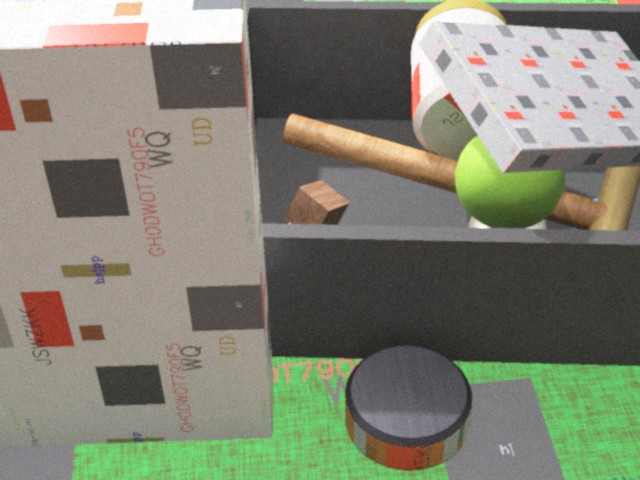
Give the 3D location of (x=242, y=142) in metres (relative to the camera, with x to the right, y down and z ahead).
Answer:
(-0.040, -0.050, 0.529)

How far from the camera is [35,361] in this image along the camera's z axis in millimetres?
642

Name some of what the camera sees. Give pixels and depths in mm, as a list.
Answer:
- block [316, 205]: 740 mm

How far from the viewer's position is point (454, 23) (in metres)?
0.724

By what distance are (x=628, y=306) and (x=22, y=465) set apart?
1.385 feet

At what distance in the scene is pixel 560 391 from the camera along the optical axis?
2.391 feet

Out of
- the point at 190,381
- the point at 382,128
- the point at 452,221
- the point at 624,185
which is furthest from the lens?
the point at 382,128

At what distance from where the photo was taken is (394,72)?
923 mm

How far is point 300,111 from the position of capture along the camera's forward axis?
95.7cm

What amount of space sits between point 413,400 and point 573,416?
11.9 centimetres

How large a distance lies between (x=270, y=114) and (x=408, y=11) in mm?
165

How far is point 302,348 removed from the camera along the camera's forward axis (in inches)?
29.46

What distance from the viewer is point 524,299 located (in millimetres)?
703

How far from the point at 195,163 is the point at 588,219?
353 millimetres

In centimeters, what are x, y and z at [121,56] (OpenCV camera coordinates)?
(-9.5, -8.7, 49.2)

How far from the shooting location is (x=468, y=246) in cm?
67.2

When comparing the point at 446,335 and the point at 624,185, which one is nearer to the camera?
the point at 446,335
